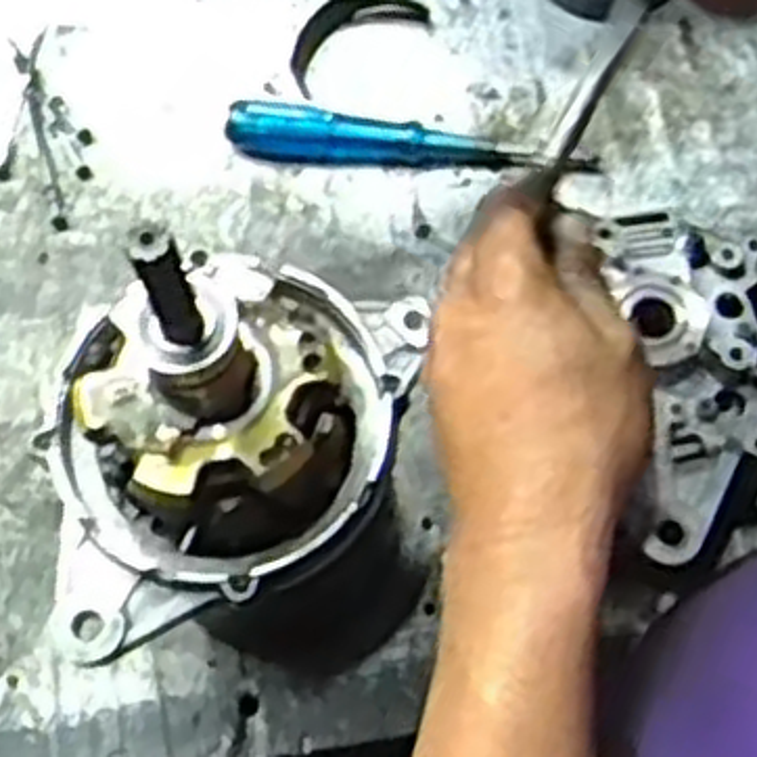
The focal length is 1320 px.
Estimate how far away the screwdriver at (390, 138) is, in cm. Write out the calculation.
Edges: (223, 129), (602, 172)
Real span across the view ~ 20.3 cm
Apparent span = sqrt((602 - 223)**2 + (172 - 129)**2) = 381 px
Distance from the camera = focal length * real span / apparent span = 1320 * 20.3 / 381 = 70.3 cm
